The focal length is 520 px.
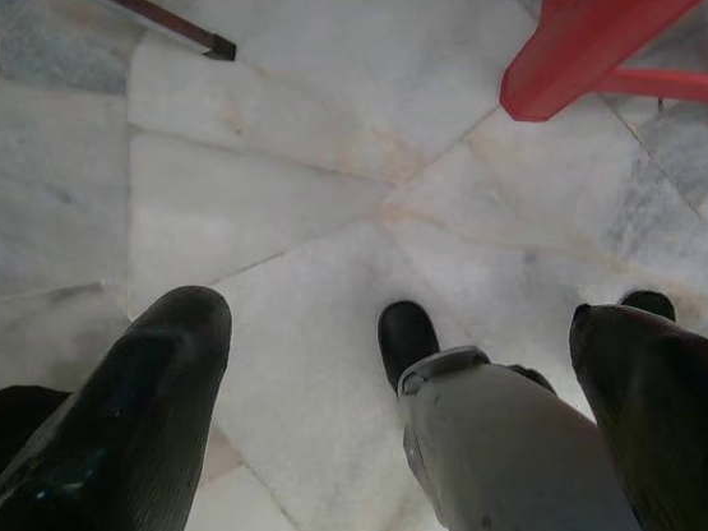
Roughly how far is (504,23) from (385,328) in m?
0.400

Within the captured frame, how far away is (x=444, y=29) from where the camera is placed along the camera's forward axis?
0.635m

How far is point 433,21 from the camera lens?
0.635 meters

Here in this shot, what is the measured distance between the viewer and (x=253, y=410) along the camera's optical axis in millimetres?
640

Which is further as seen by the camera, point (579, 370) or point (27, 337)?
point (27, 337)

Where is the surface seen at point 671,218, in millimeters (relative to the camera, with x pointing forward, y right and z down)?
(627, 386, -57)

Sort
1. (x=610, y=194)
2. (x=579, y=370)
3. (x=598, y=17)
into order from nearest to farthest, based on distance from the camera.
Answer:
(x=579, y=370) < (x=598, y=17) < (x=610, y=194)

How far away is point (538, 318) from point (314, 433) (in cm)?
30.9

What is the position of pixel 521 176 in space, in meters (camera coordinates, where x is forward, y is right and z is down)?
(0.634, 0.204, -0.108)

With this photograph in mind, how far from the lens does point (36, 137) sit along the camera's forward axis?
64.5cm

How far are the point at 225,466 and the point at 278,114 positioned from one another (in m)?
0.438

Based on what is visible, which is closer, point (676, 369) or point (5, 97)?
point (676, 369)

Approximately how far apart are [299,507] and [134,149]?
48.5cm

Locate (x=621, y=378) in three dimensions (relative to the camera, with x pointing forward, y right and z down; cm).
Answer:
(8.4, 4.4, 1.8)

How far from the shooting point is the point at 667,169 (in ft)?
2.055

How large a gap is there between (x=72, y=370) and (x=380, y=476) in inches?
15.99

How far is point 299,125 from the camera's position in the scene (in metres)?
0.641

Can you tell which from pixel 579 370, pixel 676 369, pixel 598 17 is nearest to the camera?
pixel 676 369

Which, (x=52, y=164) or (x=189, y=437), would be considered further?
(x=52, y=164)

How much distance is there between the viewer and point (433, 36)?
636mm

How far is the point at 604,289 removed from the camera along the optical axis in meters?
0.631

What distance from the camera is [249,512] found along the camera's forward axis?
2.098 feet

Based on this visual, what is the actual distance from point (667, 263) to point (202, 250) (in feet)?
1.866
